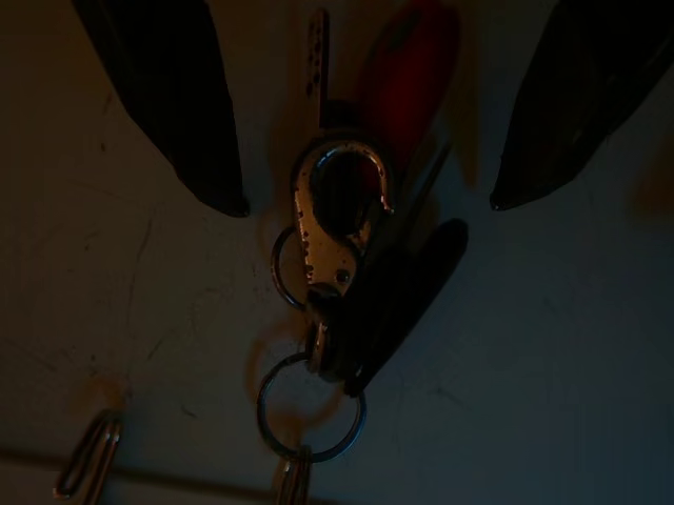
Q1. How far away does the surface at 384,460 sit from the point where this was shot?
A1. 11.9 cm

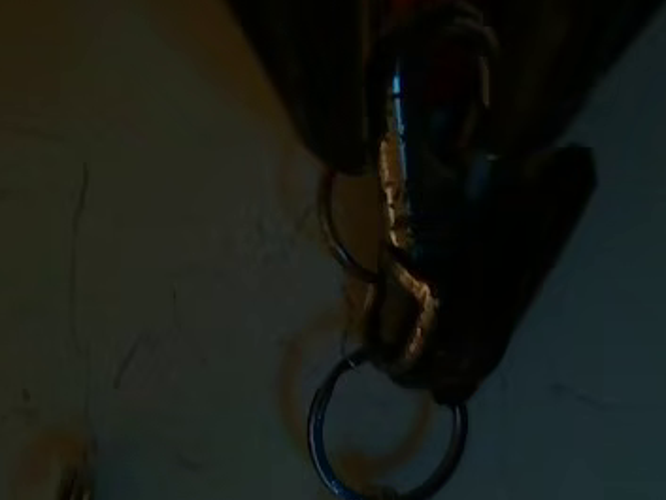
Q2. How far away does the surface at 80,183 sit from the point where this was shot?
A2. 12.2 cm

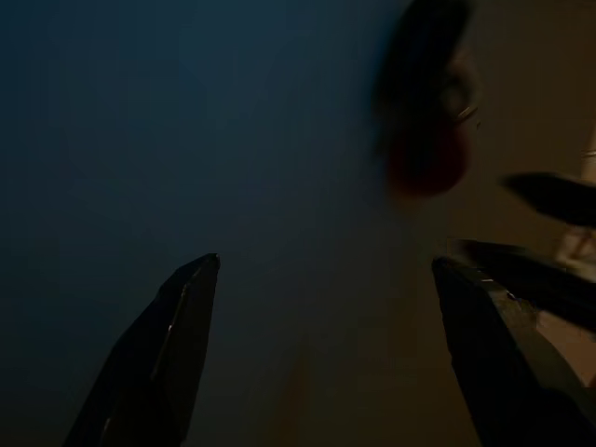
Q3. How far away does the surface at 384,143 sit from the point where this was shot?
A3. 20.7 cm

